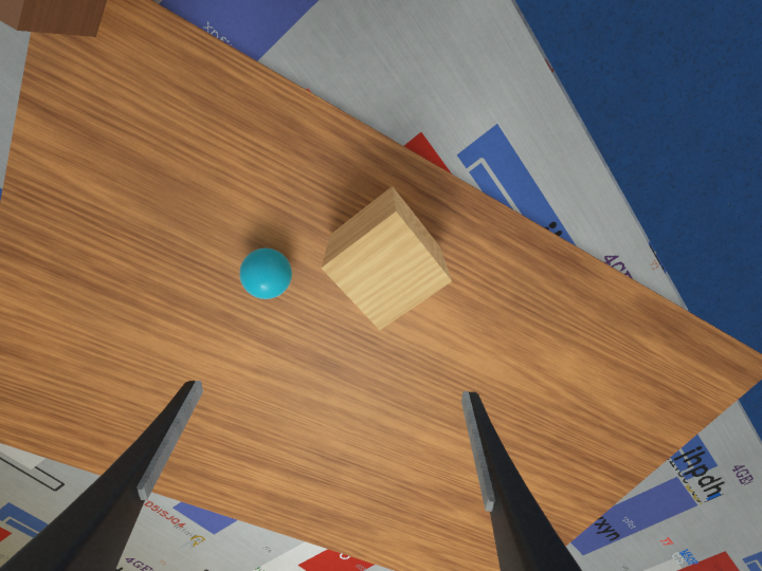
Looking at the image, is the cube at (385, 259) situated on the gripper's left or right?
right
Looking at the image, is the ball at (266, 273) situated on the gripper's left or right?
left
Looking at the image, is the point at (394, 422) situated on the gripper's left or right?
right
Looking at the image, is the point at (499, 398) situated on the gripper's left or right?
right
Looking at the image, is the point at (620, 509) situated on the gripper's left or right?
right
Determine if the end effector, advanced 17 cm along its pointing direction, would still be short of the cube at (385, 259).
No.
